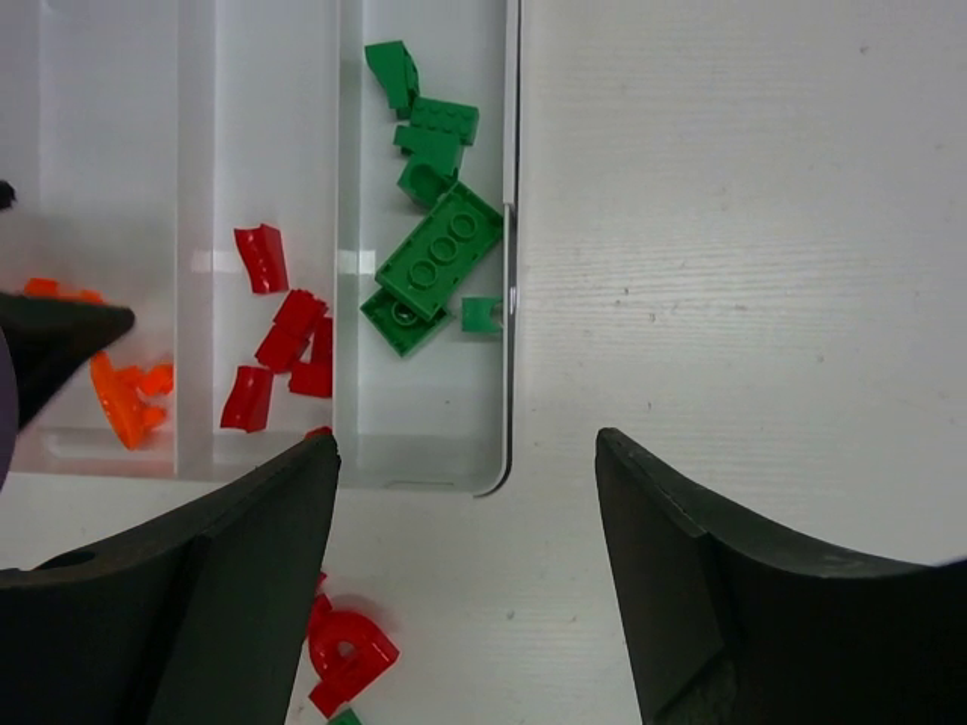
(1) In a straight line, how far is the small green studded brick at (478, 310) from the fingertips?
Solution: 0.128 m.
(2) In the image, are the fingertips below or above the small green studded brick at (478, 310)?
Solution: Below.
